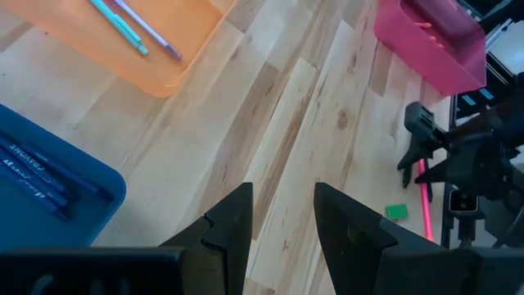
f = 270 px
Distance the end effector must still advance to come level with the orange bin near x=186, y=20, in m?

~0.284 m

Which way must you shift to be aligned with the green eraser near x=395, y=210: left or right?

right

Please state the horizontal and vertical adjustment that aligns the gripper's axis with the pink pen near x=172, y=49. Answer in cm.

left: 12.1 cm / up: 6.0 cm

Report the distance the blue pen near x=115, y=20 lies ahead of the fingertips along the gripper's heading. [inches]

~9.0 in

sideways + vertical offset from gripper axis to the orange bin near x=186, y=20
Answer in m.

left: 0.113 m / up: 0.096 m

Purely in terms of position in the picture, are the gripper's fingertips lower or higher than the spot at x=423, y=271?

higher

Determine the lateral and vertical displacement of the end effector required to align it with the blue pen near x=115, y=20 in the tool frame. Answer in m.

left: 0.177 m / up: 0.092 m

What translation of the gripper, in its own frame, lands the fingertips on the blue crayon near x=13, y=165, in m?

left: 0.225 m / down: 0.034 m / forward: 0.109 m

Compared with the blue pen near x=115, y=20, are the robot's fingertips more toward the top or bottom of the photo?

bottom

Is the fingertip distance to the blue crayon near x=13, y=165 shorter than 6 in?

no

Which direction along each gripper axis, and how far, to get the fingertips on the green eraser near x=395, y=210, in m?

right: 0.197 m / down: 0.176 m / forward: 0.263 m

